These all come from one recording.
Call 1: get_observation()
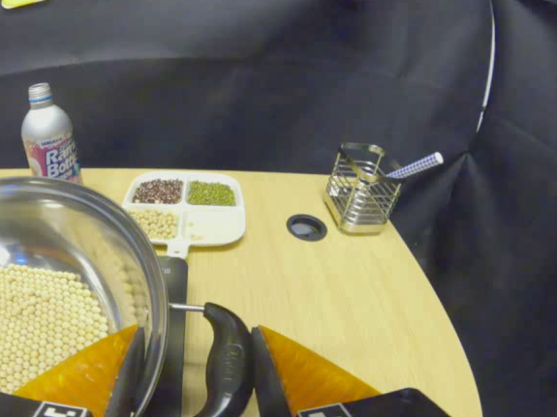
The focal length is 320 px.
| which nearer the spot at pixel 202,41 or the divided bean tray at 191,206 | the divided bean tray at 191,206 |
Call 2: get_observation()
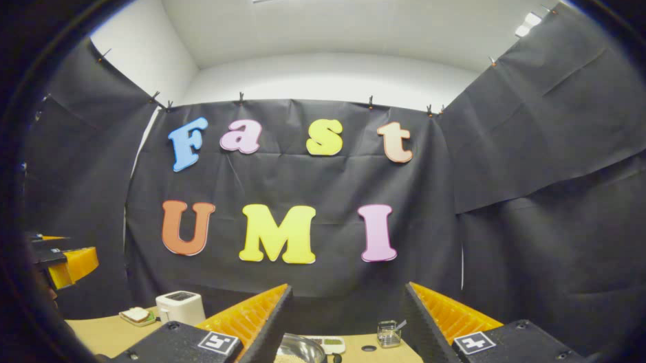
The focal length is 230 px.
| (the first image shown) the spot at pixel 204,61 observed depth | 50.0 cm |
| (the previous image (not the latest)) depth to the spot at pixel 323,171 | 68.8 cm |
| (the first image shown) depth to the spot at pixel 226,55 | 50.1 cm |
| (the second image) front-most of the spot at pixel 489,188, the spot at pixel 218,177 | the spot at pixel 489,188 |
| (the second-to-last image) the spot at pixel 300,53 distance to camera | 52.4 cm |
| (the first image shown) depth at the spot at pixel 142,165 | 59.9 cm |
